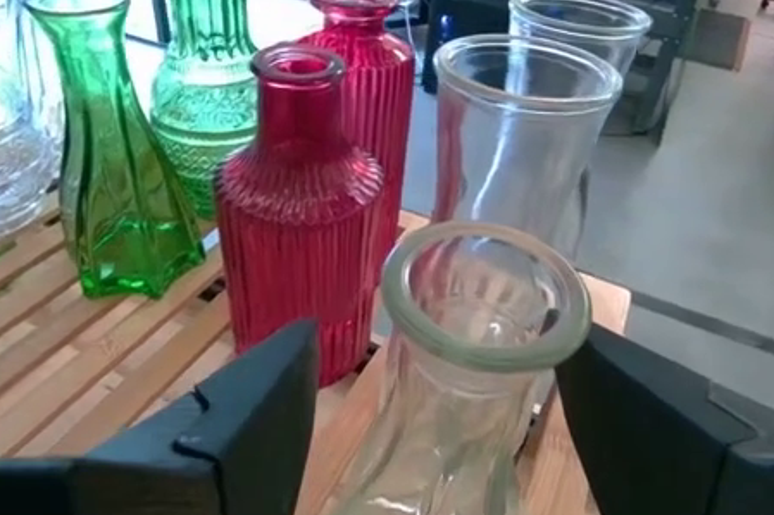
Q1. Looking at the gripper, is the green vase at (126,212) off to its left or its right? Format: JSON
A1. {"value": "left"}

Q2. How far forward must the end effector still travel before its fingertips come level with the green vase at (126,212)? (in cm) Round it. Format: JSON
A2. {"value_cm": 14}

